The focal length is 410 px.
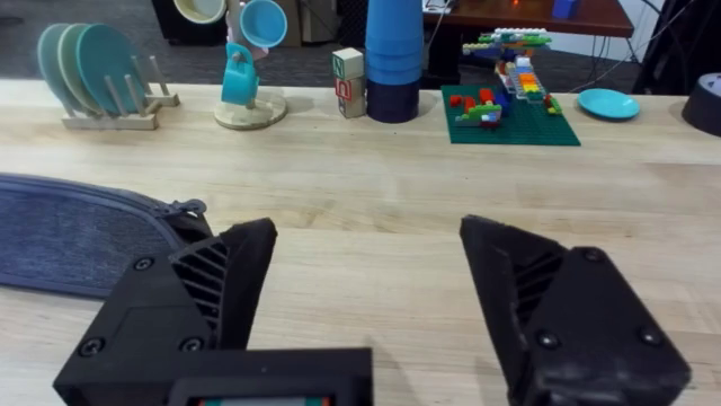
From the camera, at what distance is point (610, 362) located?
0.10 metres

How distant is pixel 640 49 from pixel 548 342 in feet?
10.17

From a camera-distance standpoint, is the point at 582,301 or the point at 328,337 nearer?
the point at 582,301

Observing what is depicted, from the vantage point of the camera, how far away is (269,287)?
35.2 centimetres

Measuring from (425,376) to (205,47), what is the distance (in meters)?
3.43

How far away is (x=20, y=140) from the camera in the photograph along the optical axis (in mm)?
537

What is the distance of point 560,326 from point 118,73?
61.3 cm

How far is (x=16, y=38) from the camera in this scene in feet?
11.19

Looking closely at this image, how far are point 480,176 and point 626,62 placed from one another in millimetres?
2846

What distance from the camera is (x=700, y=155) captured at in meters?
0.50

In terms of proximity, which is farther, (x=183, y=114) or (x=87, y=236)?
(x=183, y=114)

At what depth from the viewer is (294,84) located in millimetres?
2690

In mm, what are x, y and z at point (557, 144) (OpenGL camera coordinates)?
(240, 66, -515)

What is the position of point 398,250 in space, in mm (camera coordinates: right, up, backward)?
(30, -50, -381)

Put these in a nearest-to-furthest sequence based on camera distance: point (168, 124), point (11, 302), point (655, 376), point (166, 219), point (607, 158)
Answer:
point (655, 376), point (166, 219), point (11, 302), point (607, 158), point (168, 124)

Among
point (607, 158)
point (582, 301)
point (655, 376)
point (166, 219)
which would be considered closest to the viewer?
point (655, 376)

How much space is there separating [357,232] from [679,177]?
0.37 m

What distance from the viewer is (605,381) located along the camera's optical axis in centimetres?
9.7

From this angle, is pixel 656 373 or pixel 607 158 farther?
pixel 607 158

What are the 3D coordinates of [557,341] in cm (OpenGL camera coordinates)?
(5.0, -3.8, -10.8)

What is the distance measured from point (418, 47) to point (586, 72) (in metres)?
2.57

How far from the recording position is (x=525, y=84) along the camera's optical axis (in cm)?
48.6

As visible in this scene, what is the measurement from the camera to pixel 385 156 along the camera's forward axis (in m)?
0.50
